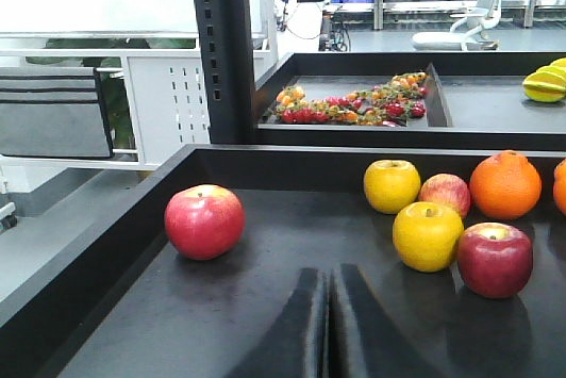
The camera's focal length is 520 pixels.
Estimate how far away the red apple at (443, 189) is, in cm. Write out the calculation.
Actual size ≈ 6.6 cm
Edges: (425, 182), (470, 201)
Apparent size = √((470 - 425)² + (201 - 182)²) = 49 px
Distance from the camera = focal length × actual size / apparent size = 520 × 6.6 / 49 = 70.0 cm
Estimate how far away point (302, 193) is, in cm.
85.0
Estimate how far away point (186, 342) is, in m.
0.523
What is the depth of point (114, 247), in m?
0.613
